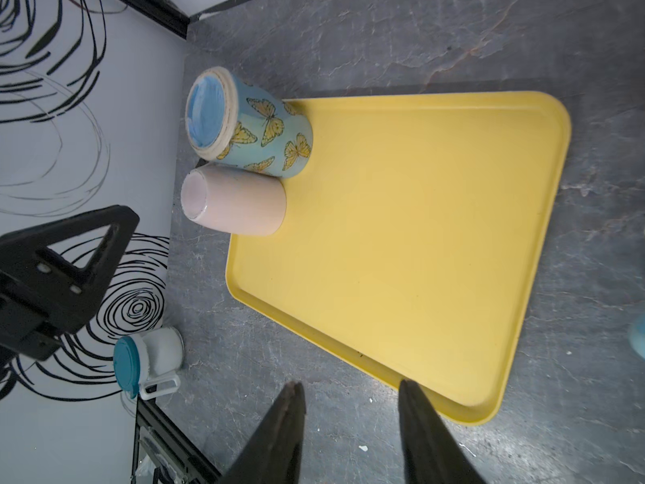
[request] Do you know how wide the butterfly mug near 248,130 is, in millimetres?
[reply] 81
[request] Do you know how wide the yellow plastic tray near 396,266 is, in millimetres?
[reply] 284
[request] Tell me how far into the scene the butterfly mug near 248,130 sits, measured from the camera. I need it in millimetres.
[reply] 264
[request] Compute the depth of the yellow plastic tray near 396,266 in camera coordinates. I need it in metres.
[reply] 0.284
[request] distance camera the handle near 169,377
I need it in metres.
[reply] 0.485
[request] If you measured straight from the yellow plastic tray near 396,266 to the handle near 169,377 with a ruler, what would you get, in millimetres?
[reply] 470
